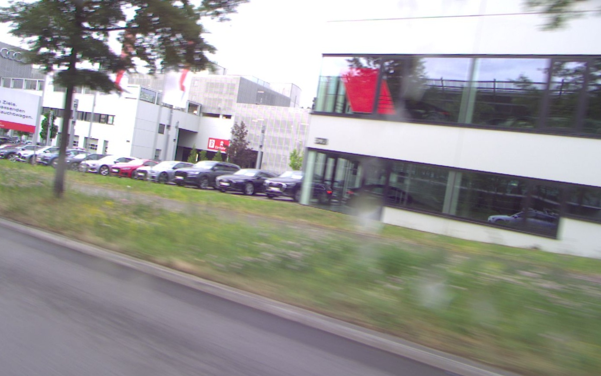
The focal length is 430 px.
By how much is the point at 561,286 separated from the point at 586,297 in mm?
1065

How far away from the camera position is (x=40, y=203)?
9.95 meters

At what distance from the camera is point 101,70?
11.1m

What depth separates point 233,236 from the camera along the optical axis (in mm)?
7345

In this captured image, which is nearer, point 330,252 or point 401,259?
point 401,259

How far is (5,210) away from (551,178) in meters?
15.6

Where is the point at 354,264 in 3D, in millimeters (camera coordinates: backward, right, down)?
(-6168, 768, 1057)

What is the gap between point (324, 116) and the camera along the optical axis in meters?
18.6

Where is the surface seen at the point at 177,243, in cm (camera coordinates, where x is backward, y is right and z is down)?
(-721, -209, 91)

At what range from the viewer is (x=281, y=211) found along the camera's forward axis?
15155 millimetres

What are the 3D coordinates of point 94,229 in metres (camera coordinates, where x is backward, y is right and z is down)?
(-7.64, -3.72, 0.72)

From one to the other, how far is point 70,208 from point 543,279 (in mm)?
9146

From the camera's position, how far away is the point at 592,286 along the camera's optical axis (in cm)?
595

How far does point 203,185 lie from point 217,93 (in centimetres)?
5732

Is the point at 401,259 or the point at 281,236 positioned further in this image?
the point at 281,236

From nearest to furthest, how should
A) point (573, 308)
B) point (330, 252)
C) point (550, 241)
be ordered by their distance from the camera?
1. point (573, 308)
2. point (330, 252)
3. point (550, 241)

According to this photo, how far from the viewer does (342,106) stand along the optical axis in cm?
2767

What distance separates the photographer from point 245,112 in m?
74.7

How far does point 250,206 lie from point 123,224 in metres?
7.69

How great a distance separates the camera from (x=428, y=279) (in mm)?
5441

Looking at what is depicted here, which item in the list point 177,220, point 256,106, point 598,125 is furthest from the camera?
point 256,106

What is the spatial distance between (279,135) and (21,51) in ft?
204

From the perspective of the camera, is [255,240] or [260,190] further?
[260,190]
